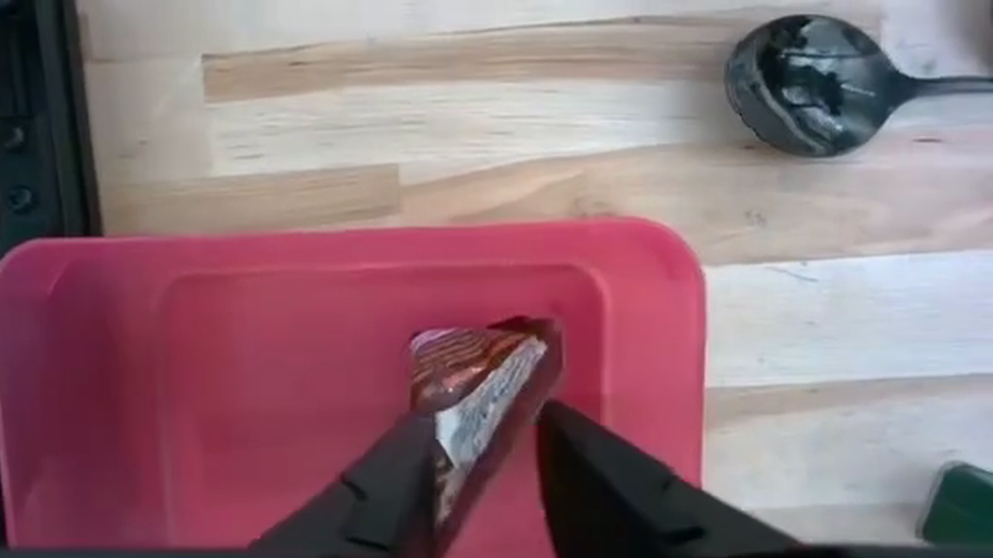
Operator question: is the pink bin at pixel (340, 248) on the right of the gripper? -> No.
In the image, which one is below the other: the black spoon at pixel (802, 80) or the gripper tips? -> The gripper tips.
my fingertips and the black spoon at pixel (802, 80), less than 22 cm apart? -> Yes.
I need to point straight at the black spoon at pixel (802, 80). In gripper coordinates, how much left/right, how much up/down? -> Right by 99 mm; up by 66 mm.
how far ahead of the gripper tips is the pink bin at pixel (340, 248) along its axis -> Roughly 107 mm.
